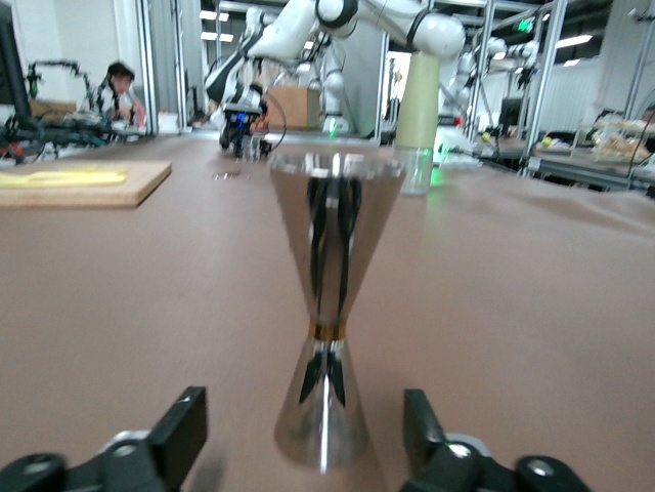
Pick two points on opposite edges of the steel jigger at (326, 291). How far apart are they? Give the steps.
True size ≈ 12.2 cm
Edges: (311, 467), (339, 153)
Apparent size = √((339 − 311)² + (467 − 153)²) = 315 px
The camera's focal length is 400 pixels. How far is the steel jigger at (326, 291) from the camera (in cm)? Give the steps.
Distance = focal length × true size / apparent size = 400 × 12.2 / 315 = 15.5 cm
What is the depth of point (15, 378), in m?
0.191
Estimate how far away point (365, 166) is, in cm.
14.4
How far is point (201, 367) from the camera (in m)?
0.208
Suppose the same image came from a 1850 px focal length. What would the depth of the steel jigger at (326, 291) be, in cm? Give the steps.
Distance = focal length × true size / apparent size = 1850 × 12.2 / 315 = 71.7 cm
